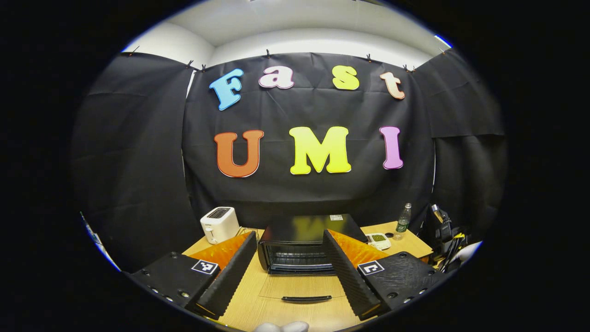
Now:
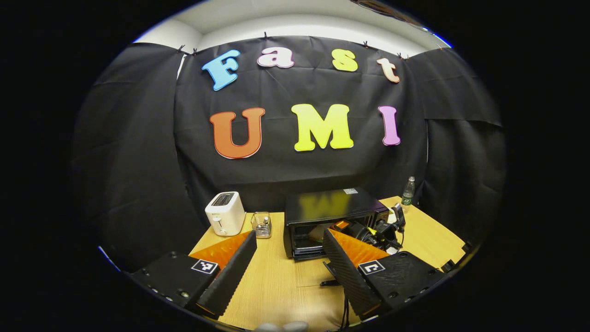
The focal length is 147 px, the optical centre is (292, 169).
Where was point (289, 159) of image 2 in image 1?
[285, 181]
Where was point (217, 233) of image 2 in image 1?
[209, 242]
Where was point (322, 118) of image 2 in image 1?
[320, 141]
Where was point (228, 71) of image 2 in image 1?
[233, 91]
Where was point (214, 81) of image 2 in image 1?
[219, 101]
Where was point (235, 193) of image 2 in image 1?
[231, 209]
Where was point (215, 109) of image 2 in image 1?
[219, 128]
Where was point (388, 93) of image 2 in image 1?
[392, 112]
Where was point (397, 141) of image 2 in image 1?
[399, 164]
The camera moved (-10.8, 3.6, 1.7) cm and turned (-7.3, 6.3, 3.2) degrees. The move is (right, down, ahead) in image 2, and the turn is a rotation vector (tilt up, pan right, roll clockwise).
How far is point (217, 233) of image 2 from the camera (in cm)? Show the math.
Same point in image 1: (209, 242)
Lens distortion: too large to triangulate
Depth ≈ 51.0 cm
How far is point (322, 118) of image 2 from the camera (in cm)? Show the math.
Same point in image 1: (320, 141)
Lens distortion: too large to triangulate
Depth ≈ 73.7 cm
